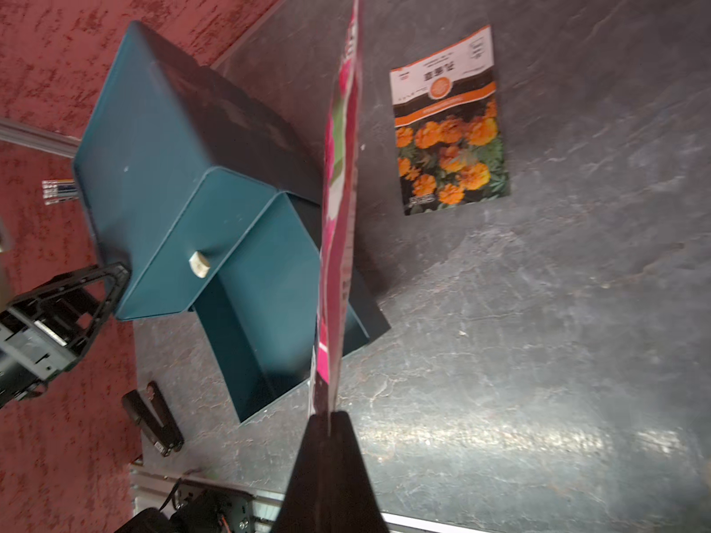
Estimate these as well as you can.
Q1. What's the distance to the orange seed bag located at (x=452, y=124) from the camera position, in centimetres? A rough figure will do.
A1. About 35 centimetres.

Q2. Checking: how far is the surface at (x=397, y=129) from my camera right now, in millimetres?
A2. About 377 millimetres.

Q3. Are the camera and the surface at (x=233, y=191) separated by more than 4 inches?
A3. Yes.

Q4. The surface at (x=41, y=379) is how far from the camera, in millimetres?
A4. About 237 millimetres.

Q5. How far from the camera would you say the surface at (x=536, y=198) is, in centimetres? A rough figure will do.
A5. About 31 centimetres.

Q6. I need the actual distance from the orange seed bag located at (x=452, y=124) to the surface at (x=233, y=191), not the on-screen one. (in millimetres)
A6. About 251 millimetres.

